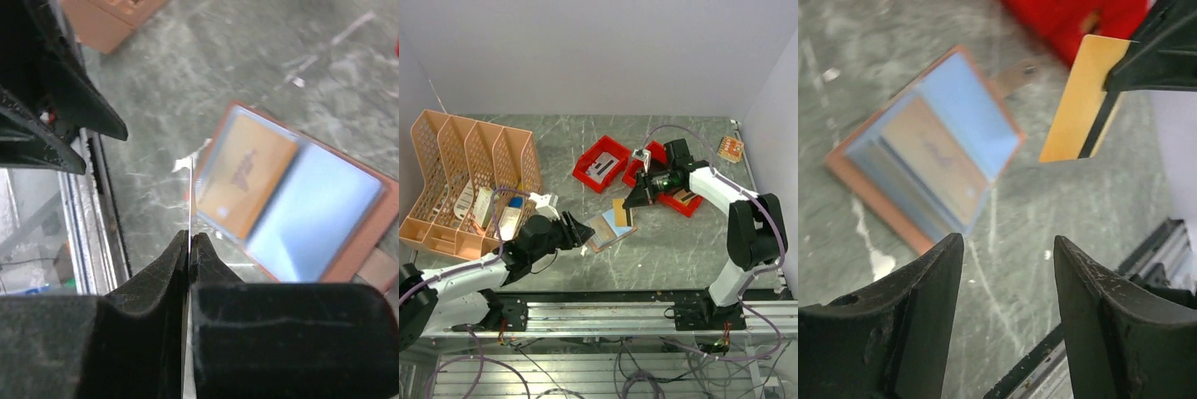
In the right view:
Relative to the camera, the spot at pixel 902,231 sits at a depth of 21.9 centimetres.
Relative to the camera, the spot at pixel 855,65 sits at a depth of 21.8 centimetres.
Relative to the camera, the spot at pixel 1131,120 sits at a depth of 54.3 centimetres.
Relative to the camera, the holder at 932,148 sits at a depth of 22.9 centimetres.
